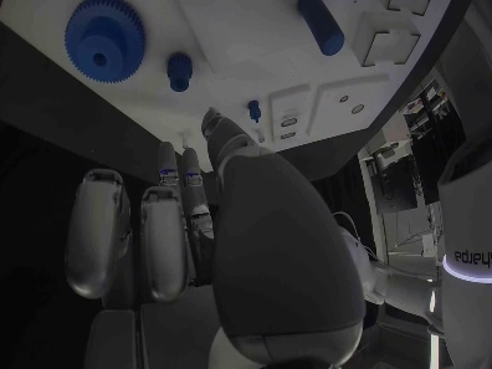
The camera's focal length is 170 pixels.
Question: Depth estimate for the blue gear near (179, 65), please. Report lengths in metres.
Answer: 0.119

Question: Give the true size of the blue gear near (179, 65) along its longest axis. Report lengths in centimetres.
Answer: 2.7

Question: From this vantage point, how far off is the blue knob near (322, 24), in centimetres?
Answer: 6.9

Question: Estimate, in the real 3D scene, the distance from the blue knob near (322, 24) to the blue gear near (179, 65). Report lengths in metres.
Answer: 0.106

